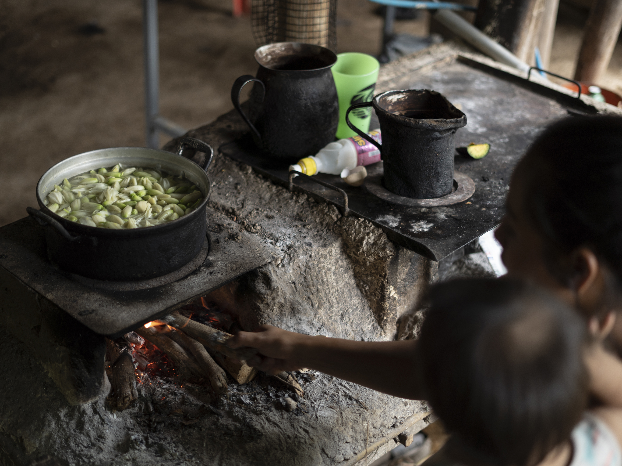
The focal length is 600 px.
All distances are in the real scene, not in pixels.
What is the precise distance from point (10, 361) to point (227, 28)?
5376 millimetres

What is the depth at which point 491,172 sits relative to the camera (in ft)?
7.00

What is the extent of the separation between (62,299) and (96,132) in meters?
3.38

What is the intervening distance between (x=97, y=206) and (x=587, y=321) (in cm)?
122

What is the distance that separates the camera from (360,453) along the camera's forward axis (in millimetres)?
1707

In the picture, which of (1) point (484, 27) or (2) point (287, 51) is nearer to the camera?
(2) point (287, 51)

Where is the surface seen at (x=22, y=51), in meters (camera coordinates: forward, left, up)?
(5.67, 2.71, 1.71)

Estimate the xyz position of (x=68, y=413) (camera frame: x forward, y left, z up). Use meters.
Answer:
(1.60, 0.64, -0.48)

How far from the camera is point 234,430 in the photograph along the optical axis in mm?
1638

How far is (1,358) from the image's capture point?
5.83 ft

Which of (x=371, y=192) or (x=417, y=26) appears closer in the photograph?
(x=371, y=192)

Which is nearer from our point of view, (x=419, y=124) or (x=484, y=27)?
(x=419, y=124)

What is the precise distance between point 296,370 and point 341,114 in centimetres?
100

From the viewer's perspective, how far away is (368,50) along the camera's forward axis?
6051 millimetres

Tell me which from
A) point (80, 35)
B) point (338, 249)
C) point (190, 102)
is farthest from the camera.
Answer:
point (80, 35)

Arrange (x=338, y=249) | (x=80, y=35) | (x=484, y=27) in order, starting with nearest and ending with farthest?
1. (x=338, y=249)
2. (x=484, y=27)
3. (x=80, y=35)

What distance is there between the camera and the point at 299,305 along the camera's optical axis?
1832 millimetres

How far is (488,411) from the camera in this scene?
2.67ft

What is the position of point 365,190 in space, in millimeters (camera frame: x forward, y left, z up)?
(2020, -183, 142)

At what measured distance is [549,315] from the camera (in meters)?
0.82

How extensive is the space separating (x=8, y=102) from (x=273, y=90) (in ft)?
12.4

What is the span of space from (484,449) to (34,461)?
3.99ft

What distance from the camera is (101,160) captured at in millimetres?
1765
